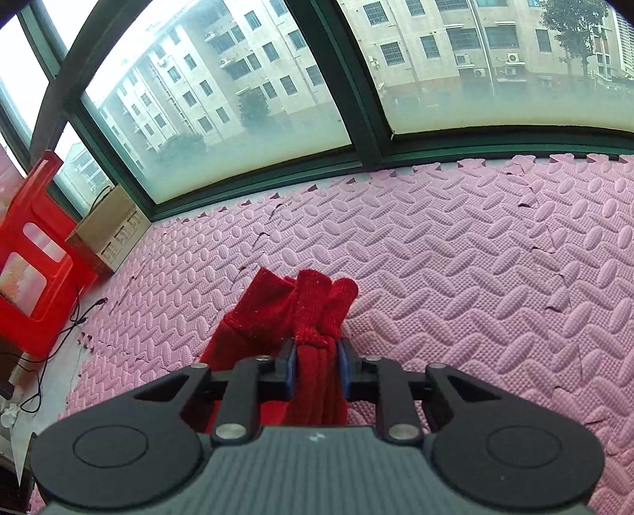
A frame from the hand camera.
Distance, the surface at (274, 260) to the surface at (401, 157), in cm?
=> 21.2 cm
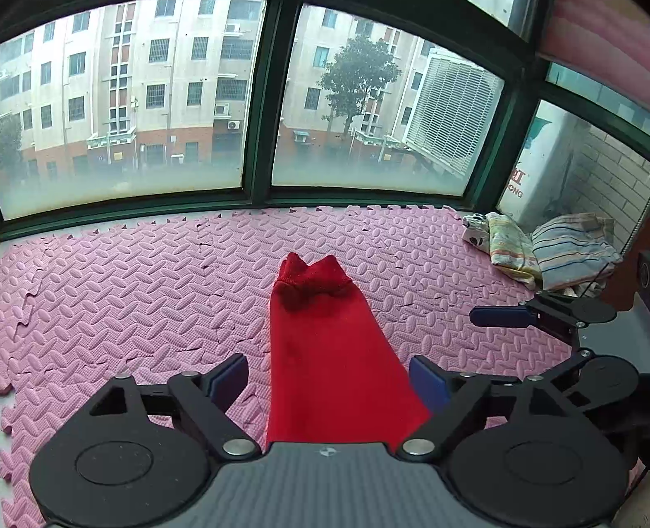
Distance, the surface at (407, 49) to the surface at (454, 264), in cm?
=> 44.7 cm
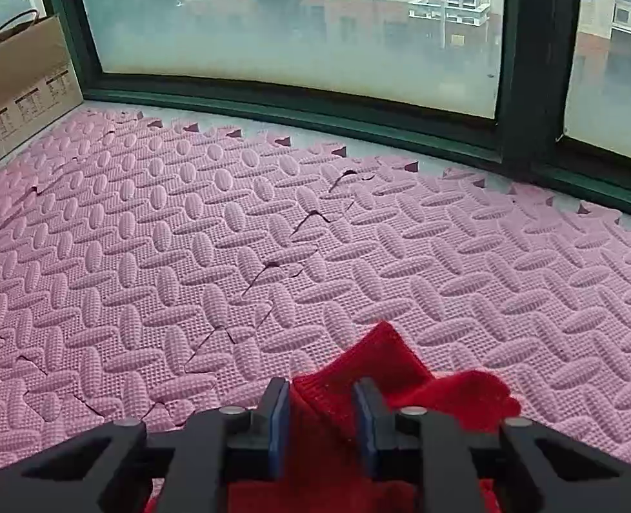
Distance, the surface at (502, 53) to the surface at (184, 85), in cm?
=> 36.6 cm
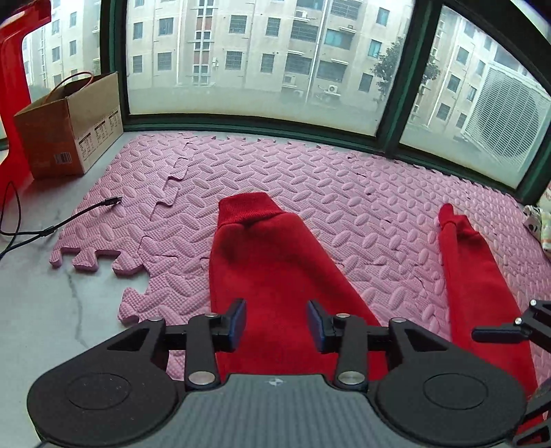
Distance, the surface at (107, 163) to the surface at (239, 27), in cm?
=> 34.3 cm
